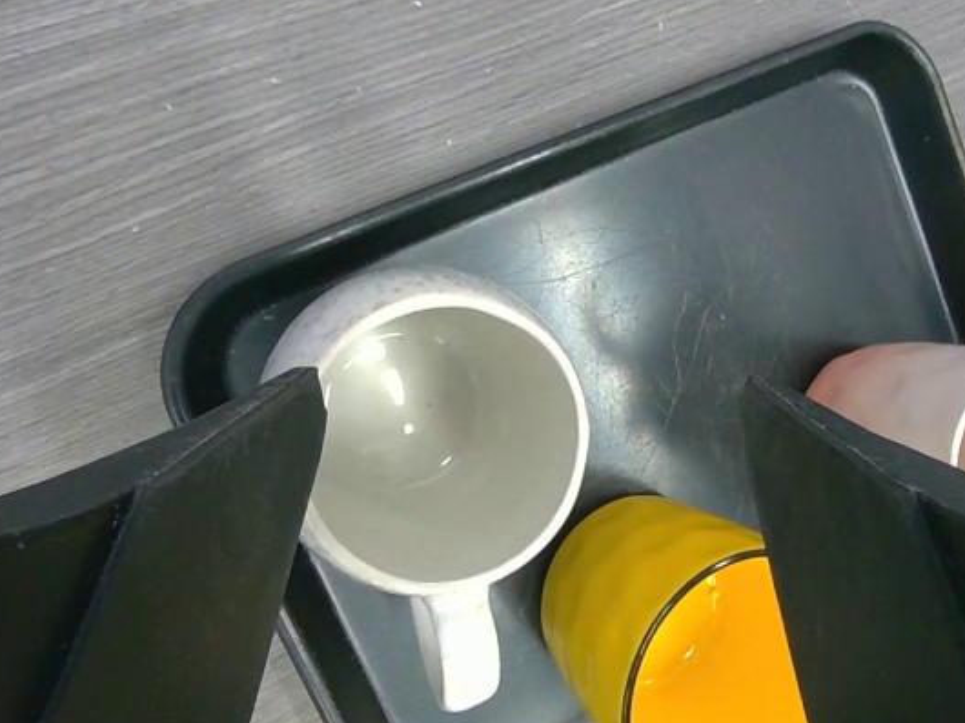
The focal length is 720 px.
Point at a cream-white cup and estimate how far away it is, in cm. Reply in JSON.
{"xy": [457, 421], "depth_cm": 25.8}
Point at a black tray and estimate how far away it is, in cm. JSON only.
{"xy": [765, 221], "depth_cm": 31.6}
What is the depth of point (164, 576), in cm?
8.6
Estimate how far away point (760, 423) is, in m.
0.14
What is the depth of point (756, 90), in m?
0.30
